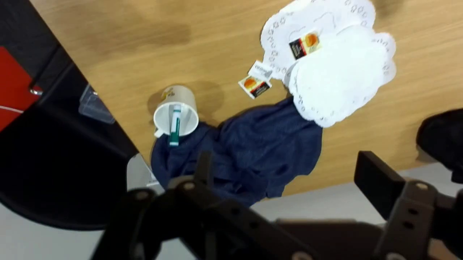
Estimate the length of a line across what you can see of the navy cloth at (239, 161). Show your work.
True size ≈ 24.9 cm
Opposite edges: (228, 119), (252, 204)
Size in pixels = √((252 - 228)² + (204 - 119)²) = 88 px
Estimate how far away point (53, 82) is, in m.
0.844
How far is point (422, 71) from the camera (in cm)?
66.4
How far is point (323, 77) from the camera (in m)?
0.631
